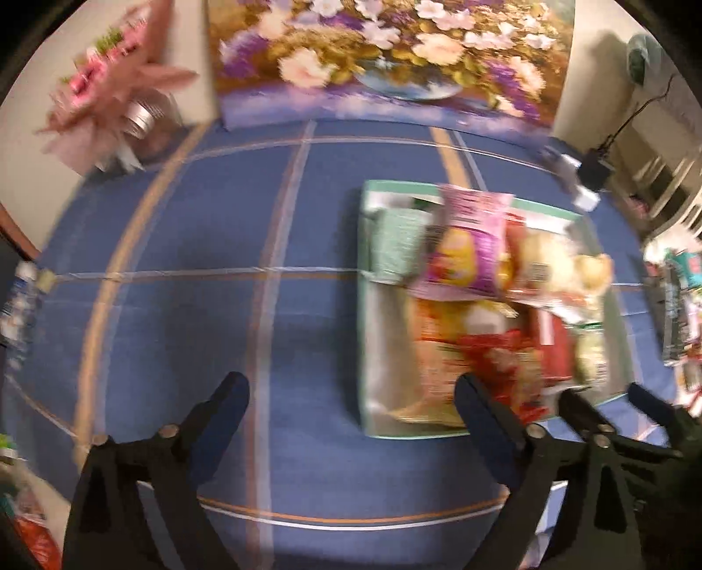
Please tell me the depth of pixel (282, 522) as seen from the camera.
[A] 8 centimeters
[B] 15 centimeters
B

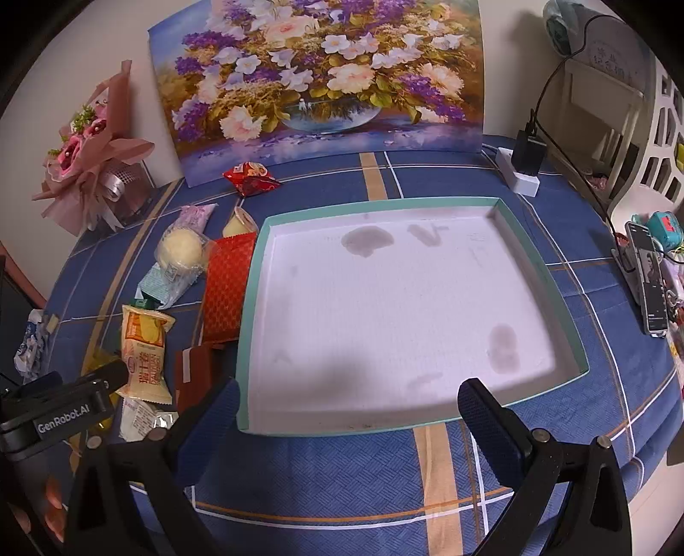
Please tell me the depth of pixel (190, 211) as seen from the camera.
[A] 15 centimeters
[B] 32 centimeters
B

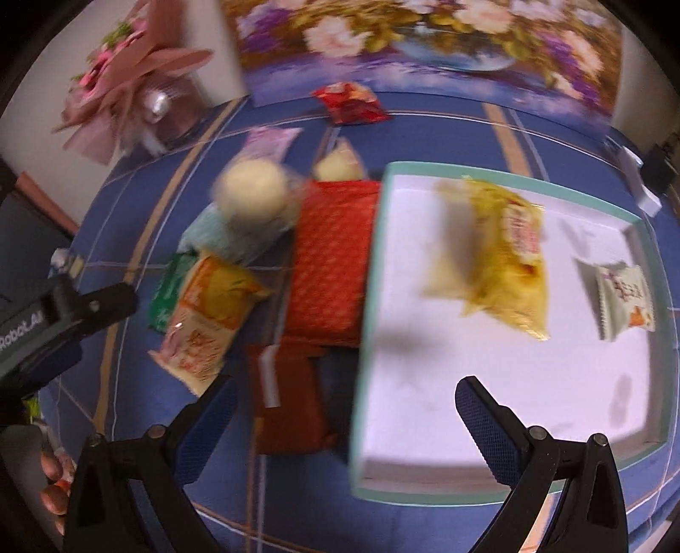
Please tell me the depth of pixel (361, 206) as seen from the camera.
[A] 17 centimeters
[B] 34 centimeters
A

